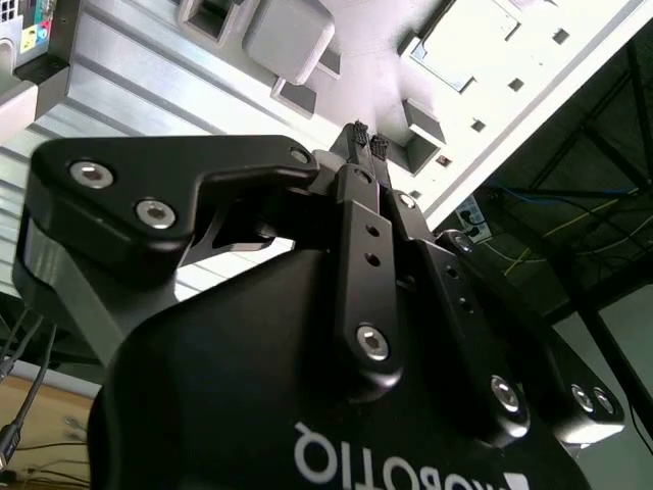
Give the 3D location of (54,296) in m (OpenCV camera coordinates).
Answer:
(-0.056, 0.011, 0.083)

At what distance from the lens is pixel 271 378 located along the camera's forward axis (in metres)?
0.07

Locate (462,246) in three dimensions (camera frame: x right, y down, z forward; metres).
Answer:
(0.042, 0.001, 0.123)

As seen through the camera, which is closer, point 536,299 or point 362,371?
point 362,371

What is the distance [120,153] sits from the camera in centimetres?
8.1

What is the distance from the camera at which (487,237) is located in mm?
1420

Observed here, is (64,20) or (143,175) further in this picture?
(64,20)

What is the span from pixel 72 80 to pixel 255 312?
329 millimetres

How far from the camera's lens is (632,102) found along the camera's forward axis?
110.0 cm

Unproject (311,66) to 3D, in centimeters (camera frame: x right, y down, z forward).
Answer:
(-0.5, -7.2, 16.3)

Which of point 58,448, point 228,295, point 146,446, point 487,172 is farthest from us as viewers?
point 58,448

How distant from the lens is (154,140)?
0.09m

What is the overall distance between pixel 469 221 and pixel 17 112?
1.32m

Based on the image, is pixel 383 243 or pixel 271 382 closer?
pixel 271 382

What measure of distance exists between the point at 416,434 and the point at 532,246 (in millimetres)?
1528

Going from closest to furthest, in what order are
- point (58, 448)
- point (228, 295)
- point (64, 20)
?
point (228, 295)
point (64, 20)
point (58, 448)

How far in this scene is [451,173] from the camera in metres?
0.36

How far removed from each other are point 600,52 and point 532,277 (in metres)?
1.42

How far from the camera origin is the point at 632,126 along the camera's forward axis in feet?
3.76

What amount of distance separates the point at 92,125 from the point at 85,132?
0.01m

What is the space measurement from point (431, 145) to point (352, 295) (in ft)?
0.83

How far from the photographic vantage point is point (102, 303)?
0.228ft

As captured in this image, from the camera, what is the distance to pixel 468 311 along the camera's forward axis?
93 millimetres
